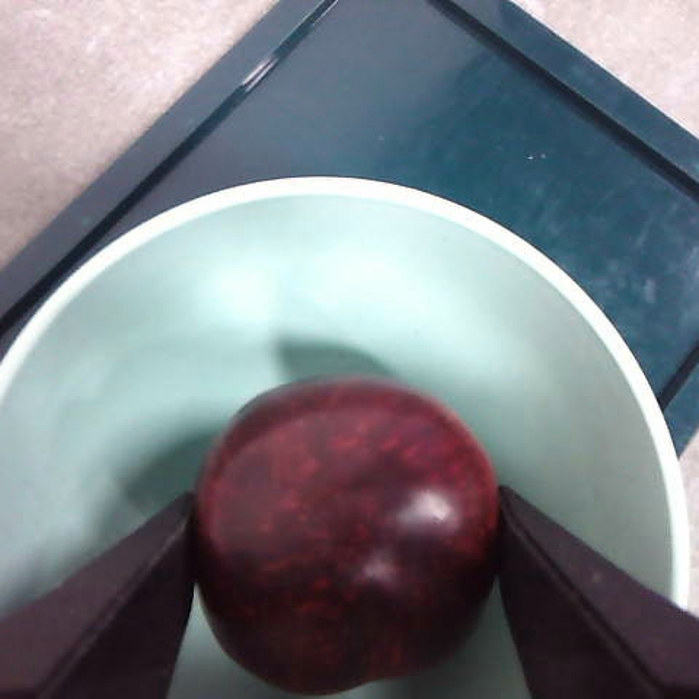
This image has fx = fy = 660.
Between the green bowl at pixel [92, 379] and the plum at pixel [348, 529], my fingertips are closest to the plum.
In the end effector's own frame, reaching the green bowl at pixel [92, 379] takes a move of 0.051 m to the left, 0.021 m up and 0.013 m forward.
